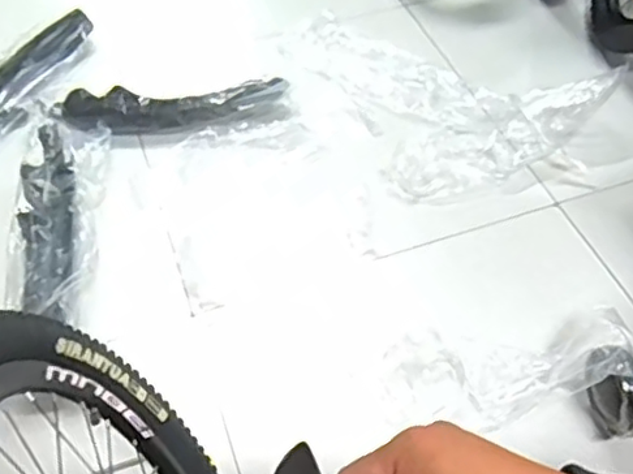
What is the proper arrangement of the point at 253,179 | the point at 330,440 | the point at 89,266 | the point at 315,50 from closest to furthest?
the point at 330,440 < the point at 89,266 < the point at 253,179 < the point at 315,50

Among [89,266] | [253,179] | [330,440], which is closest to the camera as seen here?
[330,440]

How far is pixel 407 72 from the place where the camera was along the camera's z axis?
1.299 metres

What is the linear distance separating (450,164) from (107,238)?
540 millimetres

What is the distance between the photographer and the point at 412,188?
1.143 metres

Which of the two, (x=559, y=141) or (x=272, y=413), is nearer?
(x=272, y=413)

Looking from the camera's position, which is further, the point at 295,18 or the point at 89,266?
the point at 295,18

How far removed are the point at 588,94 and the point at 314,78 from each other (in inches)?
18.31

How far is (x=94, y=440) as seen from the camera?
0.694 meters

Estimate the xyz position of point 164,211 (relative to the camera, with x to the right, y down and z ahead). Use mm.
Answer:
(-235, -39, 1129)

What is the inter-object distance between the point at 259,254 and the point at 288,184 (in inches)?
5.51

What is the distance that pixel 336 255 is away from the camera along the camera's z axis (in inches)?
41.54

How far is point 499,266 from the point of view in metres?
1.050

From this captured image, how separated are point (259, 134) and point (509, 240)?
0.449 m

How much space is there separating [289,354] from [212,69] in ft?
1.990

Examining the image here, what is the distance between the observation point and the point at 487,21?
4.644ft

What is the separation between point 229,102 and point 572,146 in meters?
0.570

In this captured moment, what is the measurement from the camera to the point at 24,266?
3.324 ft

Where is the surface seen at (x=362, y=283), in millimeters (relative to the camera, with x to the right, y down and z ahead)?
(65, 65, 1022)

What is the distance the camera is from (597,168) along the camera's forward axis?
3.811 ft

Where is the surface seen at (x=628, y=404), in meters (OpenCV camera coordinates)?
(0.353, 0.190, 0.815)

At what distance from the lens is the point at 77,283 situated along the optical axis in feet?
3.298

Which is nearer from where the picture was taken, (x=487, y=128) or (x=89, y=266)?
(x=89, y=266)
